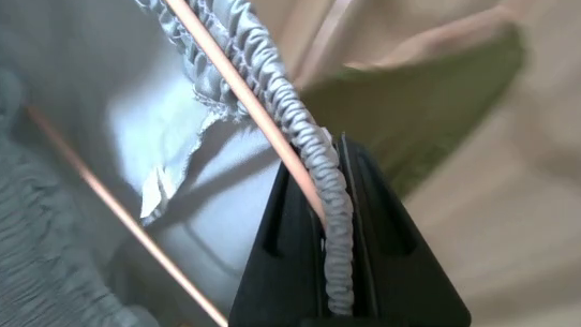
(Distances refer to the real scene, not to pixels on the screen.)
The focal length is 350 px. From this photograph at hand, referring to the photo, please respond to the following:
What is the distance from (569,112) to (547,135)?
0.164 feet

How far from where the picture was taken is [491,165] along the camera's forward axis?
2.101 feet

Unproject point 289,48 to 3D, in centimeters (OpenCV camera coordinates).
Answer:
(-0.1, -23.7, 72.6)

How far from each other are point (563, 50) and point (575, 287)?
1.543ft

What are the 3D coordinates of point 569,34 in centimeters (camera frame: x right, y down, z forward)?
(38.8, -17.9, 47.3)

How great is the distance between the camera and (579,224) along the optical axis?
0.597 metres

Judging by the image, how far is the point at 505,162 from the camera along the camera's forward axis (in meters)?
0.622

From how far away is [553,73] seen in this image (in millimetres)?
508

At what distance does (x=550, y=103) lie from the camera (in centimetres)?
53.1

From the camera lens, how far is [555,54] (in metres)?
0.494

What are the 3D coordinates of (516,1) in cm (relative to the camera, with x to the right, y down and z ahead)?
(32.2, -23.1, 48.8)

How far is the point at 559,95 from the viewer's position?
51.9cm

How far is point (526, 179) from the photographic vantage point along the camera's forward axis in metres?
0.615

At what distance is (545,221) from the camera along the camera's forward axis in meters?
0.633
